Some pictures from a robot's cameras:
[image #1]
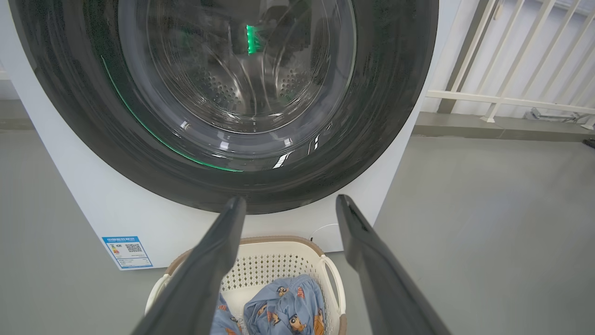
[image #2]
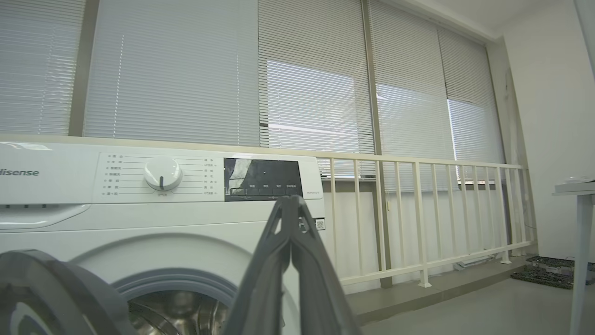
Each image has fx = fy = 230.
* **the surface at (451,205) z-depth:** 165.8 cm
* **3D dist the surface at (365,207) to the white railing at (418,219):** 36.5 cm
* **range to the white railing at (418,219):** 151.4 cm
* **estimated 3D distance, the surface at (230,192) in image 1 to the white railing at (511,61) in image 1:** 170.9 cm
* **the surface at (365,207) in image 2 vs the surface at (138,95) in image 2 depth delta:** 45.4 cm
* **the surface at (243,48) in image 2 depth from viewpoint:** 134.3 cm
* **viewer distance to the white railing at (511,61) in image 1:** 123.4 cm
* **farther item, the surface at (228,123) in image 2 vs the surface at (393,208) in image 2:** The surface at (393,208) in image 2
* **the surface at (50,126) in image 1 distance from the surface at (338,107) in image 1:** 39.9 cm
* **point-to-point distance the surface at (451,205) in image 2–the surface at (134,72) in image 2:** 215.6 cm
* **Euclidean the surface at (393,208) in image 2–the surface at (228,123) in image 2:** 119.8 cm
